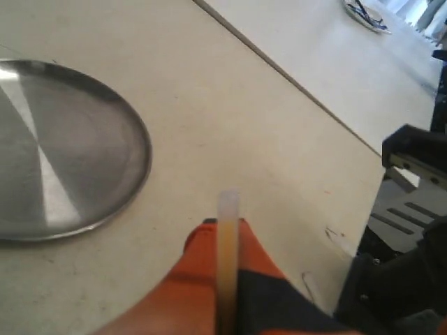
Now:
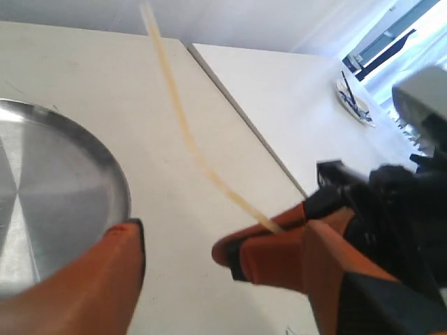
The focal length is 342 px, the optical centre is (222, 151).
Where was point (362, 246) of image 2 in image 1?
moved
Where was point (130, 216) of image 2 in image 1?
[153, 151]
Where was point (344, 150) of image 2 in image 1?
[361, 63]
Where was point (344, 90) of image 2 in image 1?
[353, 2]
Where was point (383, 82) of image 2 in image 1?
out of view
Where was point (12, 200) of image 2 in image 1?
[34, 151]
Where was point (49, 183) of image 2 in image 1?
[66, 131]
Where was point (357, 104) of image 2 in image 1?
[369, 14]
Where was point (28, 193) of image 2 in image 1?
[48, 143]
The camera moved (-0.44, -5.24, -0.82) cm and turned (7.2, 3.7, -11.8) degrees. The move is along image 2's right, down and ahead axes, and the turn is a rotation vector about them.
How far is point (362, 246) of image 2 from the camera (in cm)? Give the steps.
Match in image 1: it moved, so can't triangulate
Depth ≈ 20.0 cm
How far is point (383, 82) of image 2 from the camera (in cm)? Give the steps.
Match in image 1: out of view, so can't triangulate
Depth ≈ 360.2 cm
